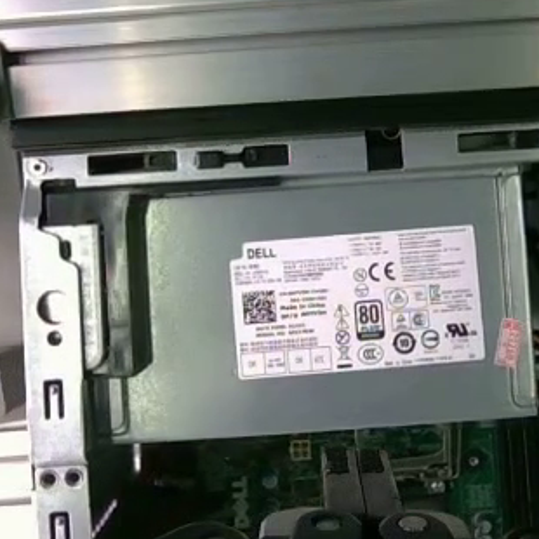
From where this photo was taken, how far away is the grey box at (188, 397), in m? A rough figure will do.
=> Approx. 0.21m.
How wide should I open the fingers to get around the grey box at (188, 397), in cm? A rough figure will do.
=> Approx. 8cm.
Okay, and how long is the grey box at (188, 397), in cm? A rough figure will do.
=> Approx. 12cm.
